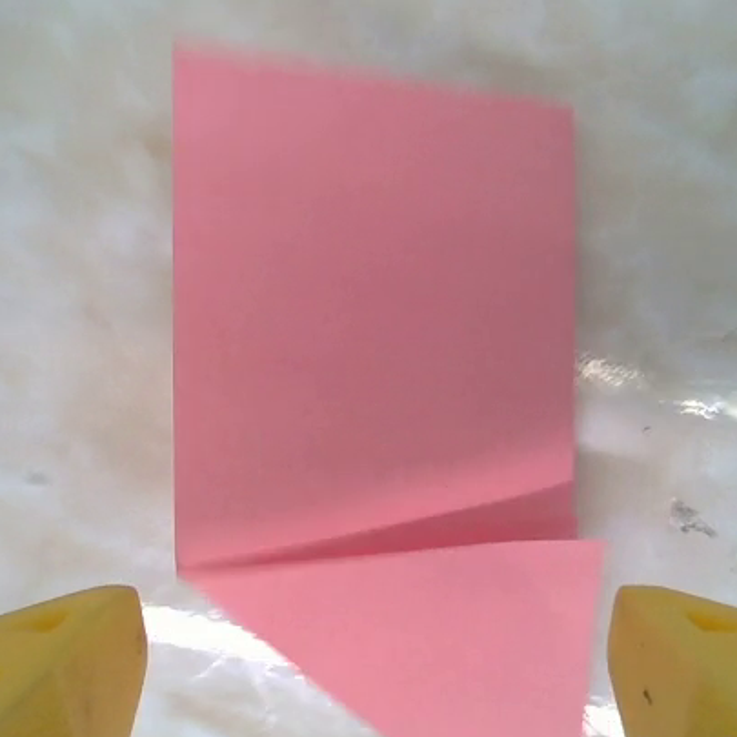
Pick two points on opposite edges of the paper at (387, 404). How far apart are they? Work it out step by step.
Physical size: about 17.5 cm
Opposite edges: (387, 79), (387, 734)
Size in the image = 734 - 79 = 655 px
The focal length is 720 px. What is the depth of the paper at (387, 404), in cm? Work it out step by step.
Distance = focal length * physical size / size in the image = 720 * 17.5 / 655 = 19.2 cm
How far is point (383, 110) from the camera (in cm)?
19.0
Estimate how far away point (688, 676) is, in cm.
7.2
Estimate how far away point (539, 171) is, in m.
0.186
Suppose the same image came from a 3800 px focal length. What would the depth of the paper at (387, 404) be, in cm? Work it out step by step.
Distance = focal length * physical size / size in the image = 3800 * 17.5 / 655 = 101.5 cm
